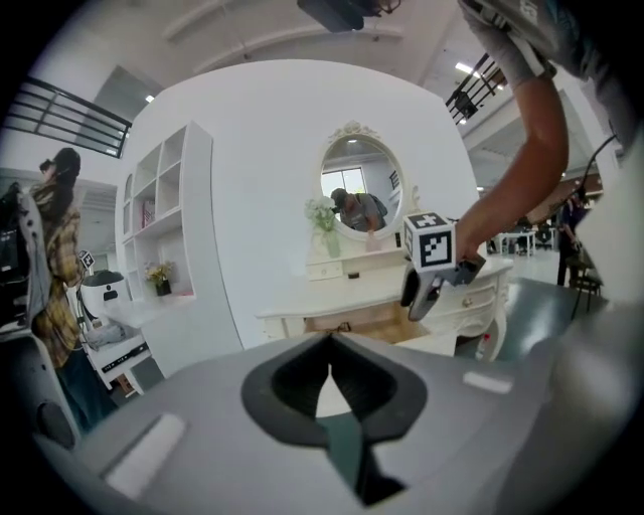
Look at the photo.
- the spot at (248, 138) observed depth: 803 millimeters
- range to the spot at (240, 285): 901 millimeters
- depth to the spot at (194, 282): 696 millimeters
